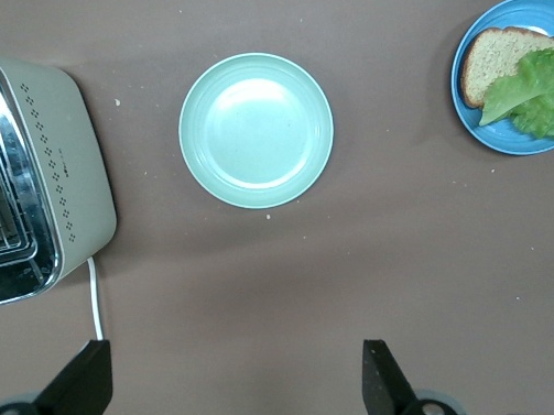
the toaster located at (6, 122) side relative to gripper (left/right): Left.
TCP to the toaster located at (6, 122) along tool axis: 23.7 cm.
